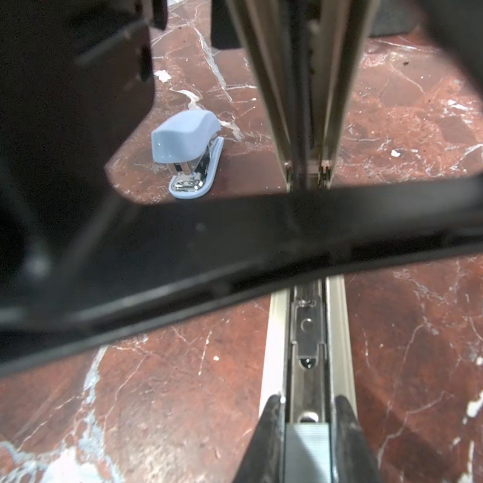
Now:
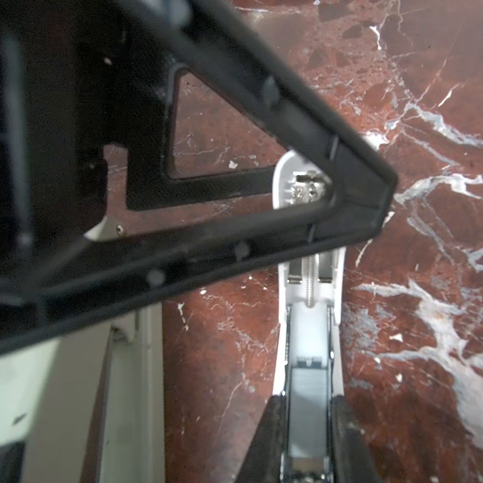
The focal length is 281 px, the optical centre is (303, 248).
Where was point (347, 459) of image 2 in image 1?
on the gripper
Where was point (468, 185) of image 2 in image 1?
out of view
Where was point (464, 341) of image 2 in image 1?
out of view
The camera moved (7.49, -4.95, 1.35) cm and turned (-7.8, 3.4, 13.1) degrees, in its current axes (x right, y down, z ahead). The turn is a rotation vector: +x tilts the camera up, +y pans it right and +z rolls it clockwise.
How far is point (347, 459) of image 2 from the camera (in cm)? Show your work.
Same point in image 1: it moves with the camera, so can't triangulate
Estimated depth ≈ 6.5 cm
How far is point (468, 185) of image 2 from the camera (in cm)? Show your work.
Same point in image 1: out of view, so can't triangulate
Estimated depth ≈ 13.4 cm
